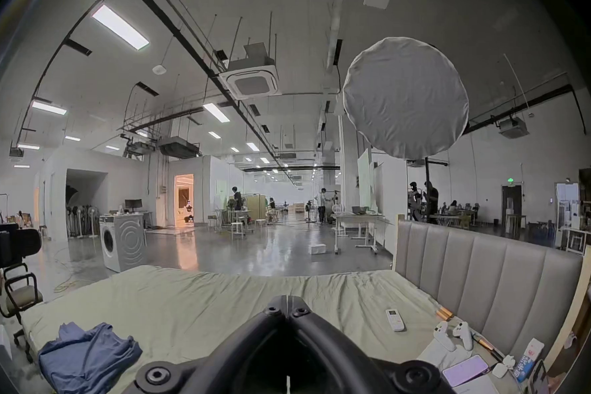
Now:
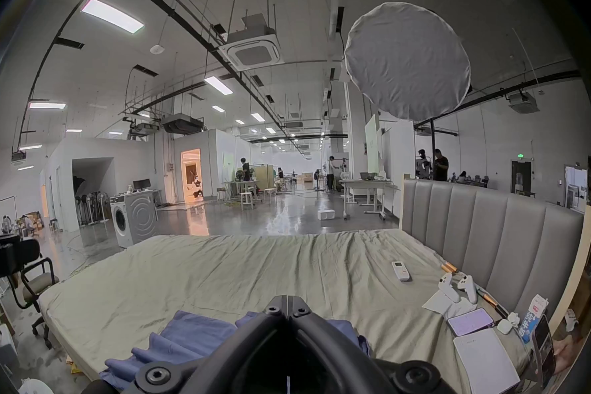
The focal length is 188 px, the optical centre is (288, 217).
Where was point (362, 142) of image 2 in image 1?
[354, 175]
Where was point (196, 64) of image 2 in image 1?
[196, 89]
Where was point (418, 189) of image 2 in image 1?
[412, 232]
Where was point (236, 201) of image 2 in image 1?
[226, 230]
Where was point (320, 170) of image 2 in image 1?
[312, 202]
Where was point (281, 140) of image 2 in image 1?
[275, 170]
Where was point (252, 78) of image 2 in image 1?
[250, 107]
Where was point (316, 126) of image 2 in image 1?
[309, 157]
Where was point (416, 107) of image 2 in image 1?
[412, 146]
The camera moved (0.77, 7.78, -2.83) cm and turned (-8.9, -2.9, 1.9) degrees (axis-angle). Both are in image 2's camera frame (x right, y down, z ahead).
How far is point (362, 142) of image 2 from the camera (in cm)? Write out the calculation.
Match in image 1: (354, 175)
Lens distortion: too large to triangulate
Depth by eye ≈ 555.1 cm
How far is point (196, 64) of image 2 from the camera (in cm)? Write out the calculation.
Match in image 1: (196, 89)
Lens distortion: too large to triangulate
Depth by eye ≈ 447.4 cm
